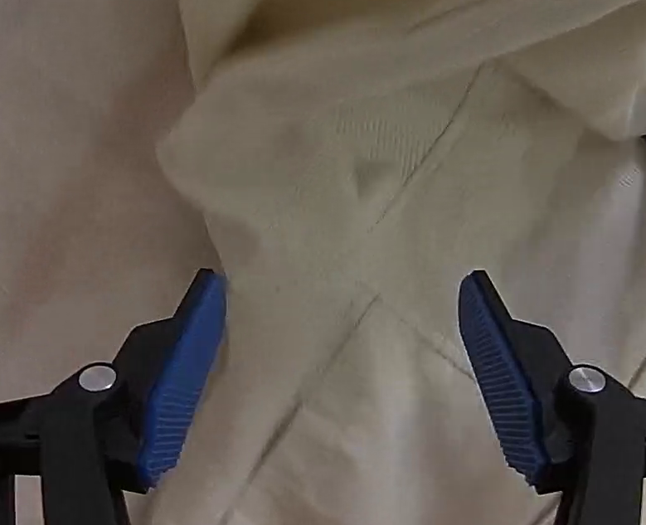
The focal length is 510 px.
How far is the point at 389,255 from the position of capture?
0.670ft

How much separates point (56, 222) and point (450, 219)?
0.160m

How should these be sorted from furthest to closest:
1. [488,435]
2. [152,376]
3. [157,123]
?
[488,435] → [157,123] → [152,376]

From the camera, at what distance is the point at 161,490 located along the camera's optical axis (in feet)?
0.712

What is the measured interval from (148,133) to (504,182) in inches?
5.94

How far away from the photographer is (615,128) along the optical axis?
0.670 feet

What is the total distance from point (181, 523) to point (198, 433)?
2.12 inches

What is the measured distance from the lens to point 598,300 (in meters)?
0.238

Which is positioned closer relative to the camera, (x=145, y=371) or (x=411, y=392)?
(x=145, y=371)

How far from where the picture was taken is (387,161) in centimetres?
19.5

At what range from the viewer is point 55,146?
6.77 inches

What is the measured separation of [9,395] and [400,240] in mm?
185

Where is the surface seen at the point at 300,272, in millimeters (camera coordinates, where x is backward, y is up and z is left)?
(-196, -4, 9)

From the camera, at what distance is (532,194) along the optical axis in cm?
21.9

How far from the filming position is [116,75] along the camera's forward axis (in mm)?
171

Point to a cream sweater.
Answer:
(425, 81)

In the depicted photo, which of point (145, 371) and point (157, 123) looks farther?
point (157, 123)

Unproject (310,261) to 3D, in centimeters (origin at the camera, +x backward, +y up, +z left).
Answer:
(-19.6, 0.0, 0.5)
